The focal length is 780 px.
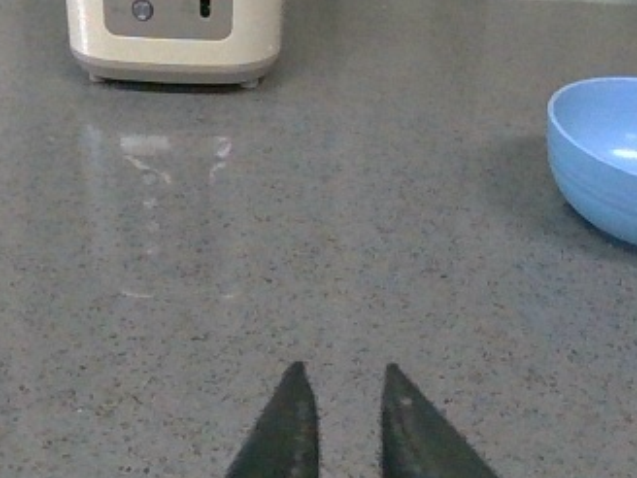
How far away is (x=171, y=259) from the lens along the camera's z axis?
374mm

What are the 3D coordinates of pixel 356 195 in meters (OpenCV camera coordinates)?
(0.021, -0.025, 0.441)

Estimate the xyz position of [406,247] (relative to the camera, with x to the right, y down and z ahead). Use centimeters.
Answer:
(4.4, 0.4, 39.8)

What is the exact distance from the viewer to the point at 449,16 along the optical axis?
0.74 meters

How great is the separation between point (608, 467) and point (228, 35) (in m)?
0.35

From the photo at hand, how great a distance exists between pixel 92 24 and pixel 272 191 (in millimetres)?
181

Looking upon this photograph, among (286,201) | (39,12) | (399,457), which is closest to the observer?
(399,457)

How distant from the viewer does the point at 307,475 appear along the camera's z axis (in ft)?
0.26

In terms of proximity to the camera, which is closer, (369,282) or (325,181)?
(369,282)

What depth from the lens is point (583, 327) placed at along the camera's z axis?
355 millimetres

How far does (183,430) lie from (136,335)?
0.06 meters

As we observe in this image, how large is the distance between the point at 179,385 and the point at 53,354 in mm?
56

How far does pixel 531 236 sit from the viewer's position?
0.42 m

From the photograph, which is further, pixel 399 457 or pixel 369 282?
pixel 369 282

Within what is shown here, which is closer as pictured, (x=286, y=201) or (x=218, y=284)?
(x=218, y=284)

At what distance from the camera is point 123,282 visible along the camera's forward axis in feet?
1.17

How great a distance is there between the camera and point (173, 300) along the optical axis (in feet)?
1.14

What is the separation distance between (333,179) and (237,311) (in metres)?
0.14

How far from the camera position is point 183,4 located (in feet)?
1.61

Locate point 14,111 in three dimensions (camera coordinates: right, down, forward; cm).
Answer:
(-20.3, -8.5, 50.2)

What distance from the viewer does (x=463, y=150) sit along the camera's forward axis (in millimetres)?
498

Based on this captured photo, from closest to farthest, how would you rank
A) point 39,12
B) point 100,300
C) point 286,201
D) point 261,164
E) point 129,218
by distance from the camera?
point 100,300 < point 129,218 < point 286,201 < point 261,164 < point 39,12
